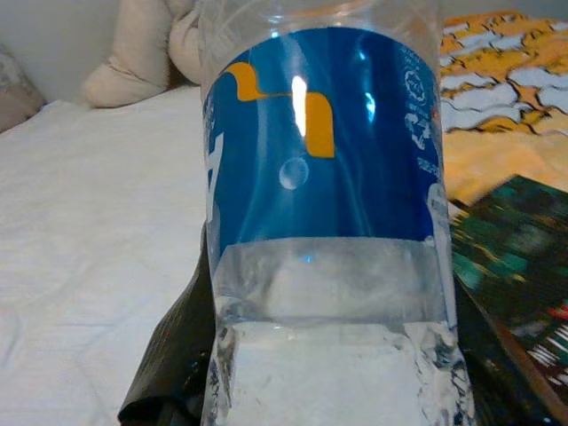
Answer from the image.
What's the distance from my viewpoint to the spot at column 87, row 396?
25.9 centimeters

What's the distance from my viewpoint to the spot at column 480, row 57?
76.6 centimeters

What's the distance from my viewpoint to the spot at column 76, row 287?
36.4 centimeters

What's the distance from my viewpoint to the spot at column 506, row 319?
22.8 centimeters

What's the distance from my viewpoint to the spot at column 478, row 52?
79.3 centimeters

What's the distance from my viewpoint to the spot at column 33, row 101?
116.4 centimeters

